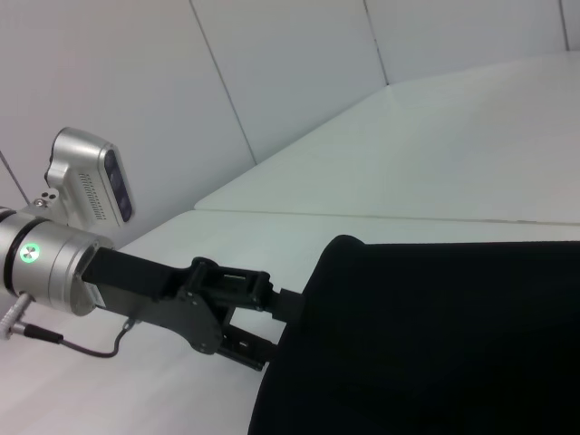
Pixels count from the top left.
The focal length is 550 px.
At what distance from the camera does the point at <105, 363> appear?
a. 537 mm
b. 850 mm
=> a
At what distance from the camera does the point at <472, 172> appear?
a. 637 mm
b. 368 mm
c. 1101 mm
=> a
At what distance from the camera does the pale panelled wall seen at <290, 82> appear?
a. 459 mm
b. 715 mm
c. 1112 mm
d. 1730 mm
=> c
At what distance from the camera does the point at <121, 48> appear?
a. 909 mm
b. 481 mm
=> a
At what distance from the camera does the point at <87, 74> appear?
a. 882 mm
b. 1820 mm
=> a
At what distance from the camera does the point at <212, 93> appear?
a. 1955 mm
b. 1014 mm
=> b
